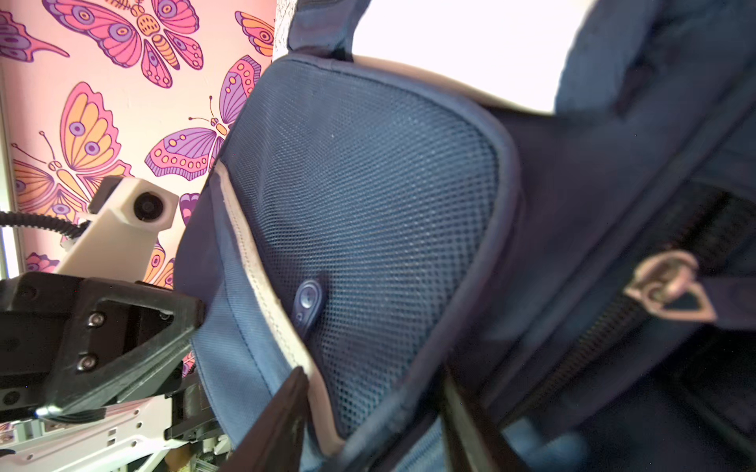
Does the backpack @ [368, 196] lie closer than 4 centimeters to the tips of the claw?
No
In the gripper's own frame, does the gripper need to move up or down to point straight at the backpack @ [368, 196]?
Up
